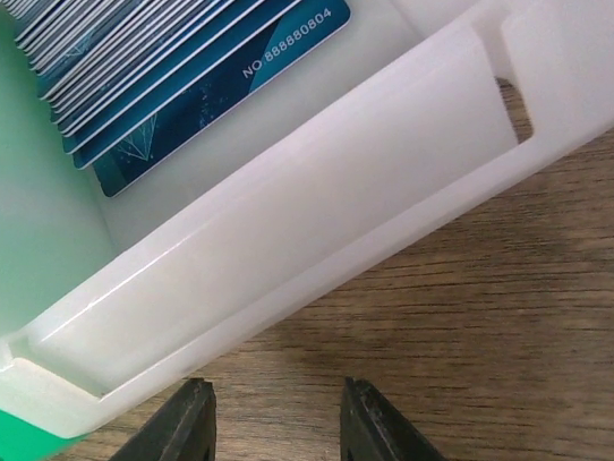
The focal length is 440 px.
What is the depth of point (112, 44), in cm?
11.5
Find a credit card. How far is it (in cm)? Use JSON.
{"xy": [322, 14], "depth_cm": 10.6}
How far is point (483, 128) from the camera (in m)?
0.06
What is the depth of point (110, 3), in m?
0.11
